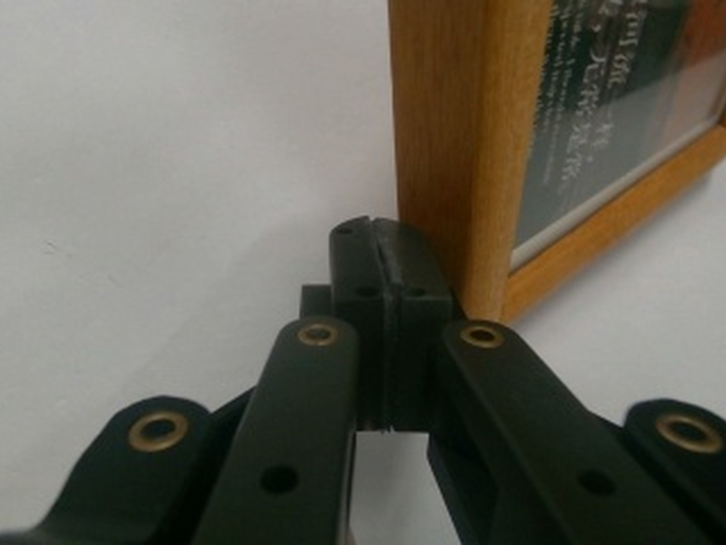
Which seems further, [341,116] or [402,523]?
[341,116]

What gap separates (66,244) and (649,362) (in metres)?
0.15

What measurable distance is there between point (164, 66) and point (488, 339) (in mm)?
125

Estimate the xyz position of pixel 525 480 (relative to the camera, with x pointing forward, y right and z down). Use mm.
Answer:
(52, 17, 22)

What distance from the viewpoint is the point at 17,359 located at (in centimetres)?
10.1

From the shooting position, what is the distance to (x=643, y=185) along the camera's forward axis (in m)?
0.13

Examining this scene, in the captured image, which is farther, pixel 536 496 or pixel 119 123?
pixel 119 123

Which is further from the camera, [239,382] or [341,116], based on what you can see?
[341,116]

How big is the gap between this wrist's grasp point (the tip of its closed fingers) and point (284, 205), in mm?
33

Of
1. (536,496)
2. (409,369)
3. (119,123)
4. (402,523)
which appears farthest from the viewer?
(119,123)

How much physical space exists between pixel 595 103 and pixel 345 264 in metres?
0.06

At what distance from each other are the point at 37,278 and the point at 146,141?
4.6cm

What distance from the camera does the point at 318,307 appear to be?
0.282 feet

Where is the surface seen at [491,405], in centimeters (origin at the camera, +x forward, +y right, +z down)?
(6.1, 1.6, 1.6)

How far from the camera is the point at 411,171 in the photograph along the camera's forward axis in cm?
9.2

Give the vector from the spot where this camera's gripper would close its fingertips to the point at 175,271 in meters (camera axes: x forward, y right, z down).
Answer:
(0.009, -0.044, 0.004)

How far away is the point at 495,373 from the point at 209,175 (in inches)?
3.73

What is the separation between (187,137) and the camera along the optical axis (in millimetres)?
134

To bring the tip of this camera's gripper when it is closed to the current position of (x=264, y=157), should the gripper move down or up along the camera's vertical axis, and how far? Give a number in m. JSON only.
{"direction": "up", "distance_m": 0.027}

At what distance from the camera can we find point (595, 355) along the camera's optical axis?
0.13 metres

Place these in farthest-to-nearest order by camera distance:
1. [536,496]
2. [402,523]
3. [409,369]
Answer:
[402,523] → [409,369] → [536,496]

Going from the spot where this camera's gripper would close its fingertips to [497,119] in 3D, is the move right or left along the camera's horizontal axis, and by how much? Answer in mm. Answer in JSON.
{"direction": "right", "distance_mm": 20}

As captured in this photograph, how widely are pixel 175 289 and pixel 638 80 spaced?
11.0cm

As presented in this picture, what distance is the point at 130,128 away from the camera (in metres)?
0.13

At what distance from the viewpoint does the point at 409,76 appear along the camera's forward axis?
8.1cm

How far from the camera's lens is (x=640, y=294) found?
0.456ft

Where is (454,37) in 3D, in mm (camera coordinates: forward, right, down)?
(69, 13, -32)
